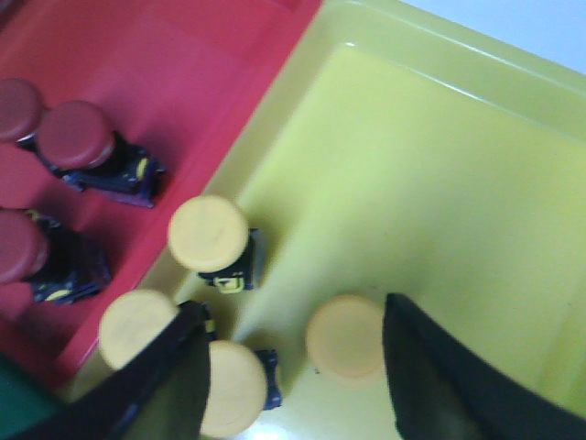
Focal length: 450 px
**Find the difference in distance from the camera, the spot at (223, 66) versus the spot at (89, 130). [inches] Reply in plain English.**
3.8 inches.

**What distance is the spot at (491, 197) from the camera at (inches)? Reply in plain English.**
Around 11.0 inches.

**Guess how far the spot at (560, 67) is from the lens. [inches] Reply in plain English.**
The camera is 10.5 inches from the spot at (560, 67).

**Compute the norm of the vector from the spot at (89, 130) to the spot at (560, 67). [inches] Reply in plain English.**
Around 10.5 inches, point to point.

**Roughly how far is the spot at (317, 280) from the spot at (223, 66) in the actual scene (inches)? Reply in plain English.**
Approximately 6.6 inches.

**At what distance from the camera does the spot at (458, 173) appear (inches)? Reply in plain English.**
Roughly 11.3 inches.

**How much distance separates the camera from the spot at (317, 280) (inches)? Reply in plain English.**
It's about 10.9 inches away.

